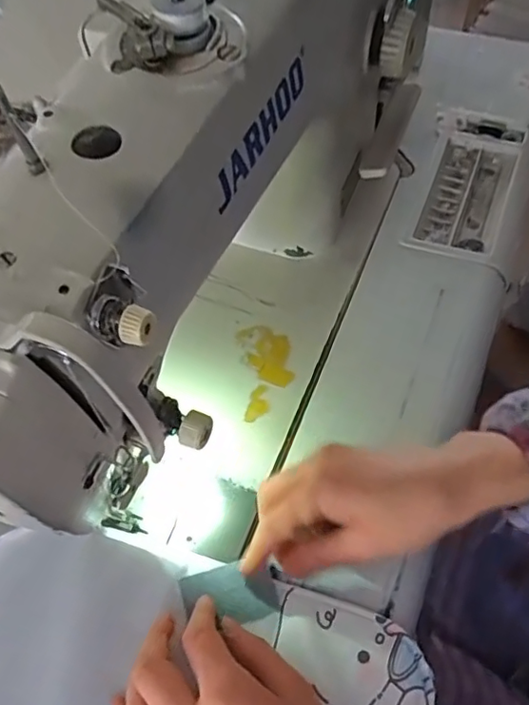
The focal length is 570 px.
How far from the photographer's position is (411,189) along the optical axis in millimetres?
556

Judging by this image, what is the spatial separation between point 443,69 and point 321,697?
0.608m

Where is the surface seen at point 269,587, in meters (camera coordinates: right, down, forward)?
(0.004, 0.156, 0.353)

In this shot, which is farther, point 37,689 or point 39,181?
point 37,689

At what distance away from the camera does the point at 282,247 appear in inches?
20.14

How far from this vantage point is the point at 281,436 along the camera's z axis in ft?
1.368

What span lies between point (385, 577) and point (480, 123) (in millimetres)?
454

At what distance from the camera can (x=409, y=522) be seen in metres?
0.312

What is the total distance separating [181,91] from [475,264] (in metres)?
0.310

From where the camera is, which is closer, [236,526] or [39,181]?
[39,181]

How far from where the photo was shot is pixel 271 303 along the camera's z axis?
49.1cm

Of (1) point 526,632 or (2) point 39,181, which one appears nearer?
(2) point 39,181

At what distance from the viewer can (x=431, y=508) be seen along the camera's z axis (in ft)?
1.019

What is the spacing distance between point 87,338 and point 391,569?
265 millimetres

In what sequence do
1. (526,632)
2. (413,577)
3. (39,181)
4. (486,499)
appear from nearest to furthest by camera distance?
(39,181), (486,499), (413,577), (526,632)

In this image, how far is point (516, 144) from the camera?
57.1 cm

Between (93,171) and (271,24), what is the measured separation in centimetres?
13.4

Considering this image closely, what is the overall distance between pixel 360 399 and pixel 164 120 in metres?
0.369

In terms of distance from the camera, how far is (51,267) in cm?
22.8

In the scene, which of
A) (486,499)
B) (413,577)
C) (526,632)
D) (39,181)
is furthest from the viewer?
(526,632)

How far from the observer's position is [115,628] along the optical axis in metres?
0.342

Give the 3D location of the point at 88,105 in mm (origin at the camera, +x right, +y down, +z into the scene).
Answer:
(-78, -107, 280)

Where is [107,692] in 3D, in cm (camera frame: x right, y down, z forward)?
(-9.3, 20.5, 31.9)
